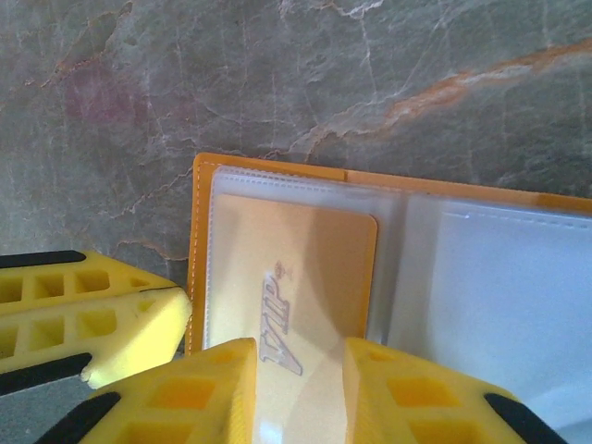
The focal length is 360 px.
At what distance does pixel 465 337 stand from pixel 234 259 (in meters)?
0.070

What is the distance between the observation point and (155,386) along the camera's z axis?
0.220ft

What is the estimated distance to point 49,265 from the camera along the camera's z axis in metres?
0.119

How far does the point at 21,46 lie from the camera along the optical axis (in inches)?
8.62

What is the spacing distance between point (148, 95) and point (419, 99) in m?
0.114

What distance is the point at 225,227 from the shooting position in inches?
4.60

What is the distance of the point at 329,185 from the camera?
3.85 inches

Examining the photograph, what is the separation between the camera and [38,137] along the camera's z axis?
216 millimetres

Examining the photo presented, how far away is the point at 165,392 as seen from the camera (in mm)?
70

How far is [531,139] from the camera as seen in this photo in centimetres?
7.6

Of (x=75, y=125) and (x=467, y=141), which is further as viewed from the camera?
(x=75, y=125)

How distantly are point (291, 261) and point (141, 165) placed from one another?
93 mm

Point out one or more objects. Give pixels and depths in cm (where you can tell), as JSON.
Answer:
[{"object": "gold card", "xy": [291, 278], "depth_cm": 10.5}, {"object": "clear sleeve", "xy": [232, 198]}]

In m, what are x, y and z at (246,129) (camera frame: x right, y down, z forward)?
(-0.018, -0.030, 0.121)

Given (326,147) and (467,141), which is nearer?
(467,141)

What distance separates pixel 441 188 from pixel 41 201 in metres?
0.235

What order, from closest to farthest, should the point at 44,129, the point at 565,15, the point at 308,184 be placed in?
the point at 565,15, the point at 308,184, the point at 44,129

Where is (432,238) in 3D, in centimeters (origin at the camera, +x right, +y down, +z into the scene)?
(3.0, 0.4, 8.3)
